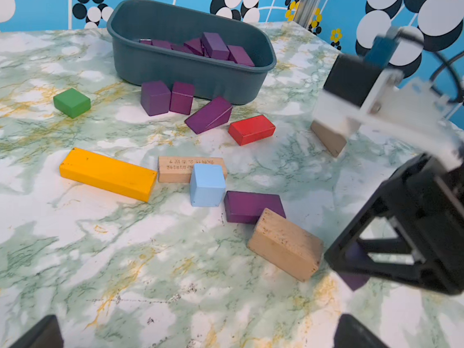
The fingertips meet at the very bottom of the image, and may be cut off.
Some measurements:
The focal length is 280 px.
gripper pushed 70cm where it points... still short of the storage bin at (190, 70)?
No.
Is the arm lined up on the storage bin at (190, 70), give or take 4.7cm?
Yes.
